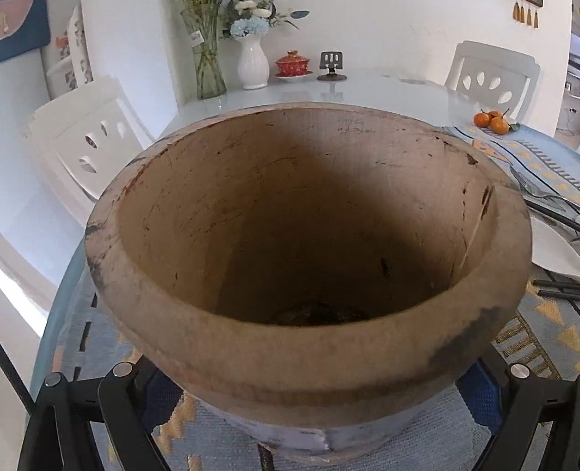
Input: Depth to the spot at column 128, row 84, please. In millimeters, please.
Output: 612
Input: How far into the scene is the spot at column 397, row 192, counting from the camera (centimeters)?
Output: 10
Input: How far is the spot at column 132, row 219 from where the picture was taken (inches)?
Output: 3
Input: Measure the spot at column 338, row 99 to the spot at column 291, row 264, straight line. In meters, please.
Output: 0.56
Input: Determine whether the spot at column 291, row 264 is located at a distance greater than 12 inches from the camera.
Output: Nope.
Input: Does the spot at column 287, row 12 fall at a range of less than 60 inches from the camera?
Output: Yep.
